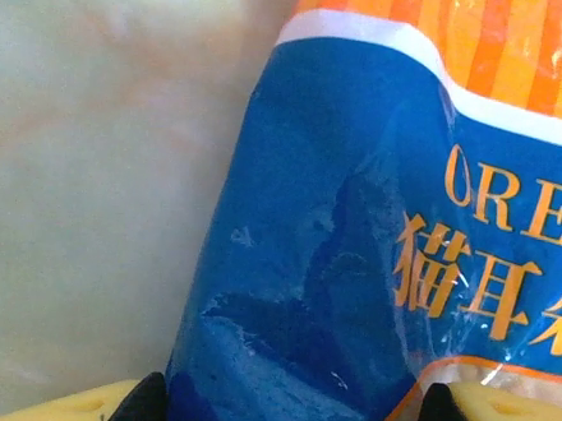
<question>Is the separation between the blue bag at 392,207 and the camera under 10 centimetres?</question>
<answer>Yes.</answer>
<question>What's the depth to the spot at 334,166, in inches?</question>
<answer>3.2 inches.</answer>
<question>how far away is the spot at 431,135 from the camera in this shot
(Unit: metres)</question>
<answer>0.087 metres.</answer>
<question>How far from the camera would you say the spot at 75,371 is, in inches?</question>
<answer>3.6 inches.</answer>
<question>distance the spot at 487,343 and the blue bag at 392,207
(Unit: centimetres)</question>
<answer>3.9 centimetres.</answer>
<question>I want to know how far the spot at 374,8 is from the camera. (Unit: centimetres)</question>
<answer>8.7 centimetres.</answer>
